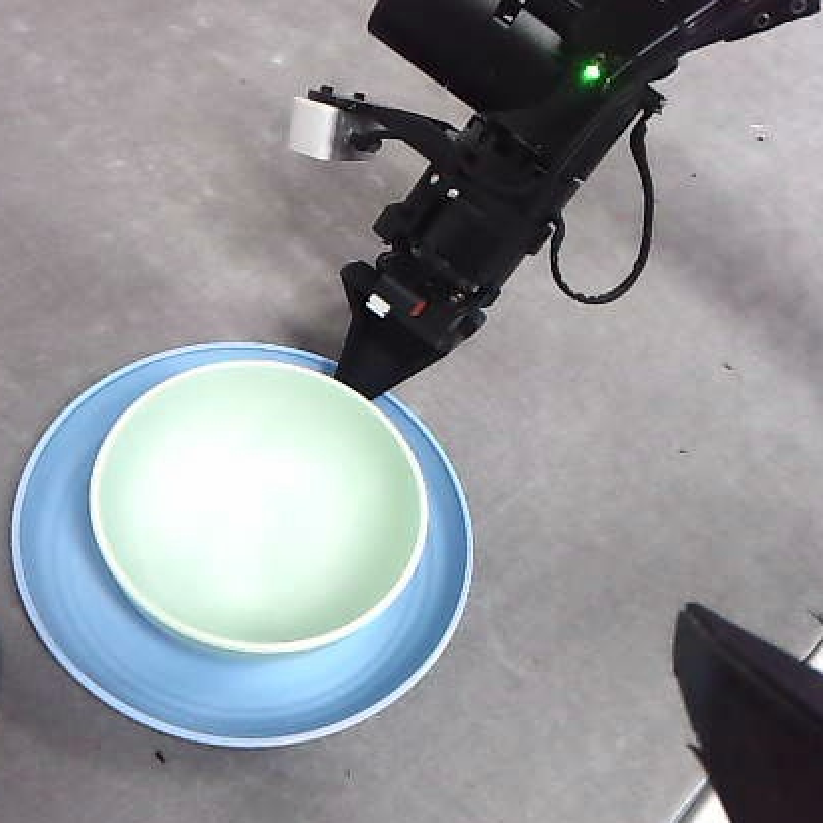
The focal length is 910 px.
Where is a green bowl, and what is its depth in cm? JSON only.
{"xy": [260, 510], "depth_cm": 42.1}
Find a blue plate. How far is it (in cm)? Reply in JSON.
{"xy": [198, 695], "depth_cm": 36.2}
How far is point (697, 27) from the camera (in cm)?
32.5
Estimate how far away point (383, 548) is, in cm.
40.4
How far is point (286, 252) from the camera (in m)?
0.543
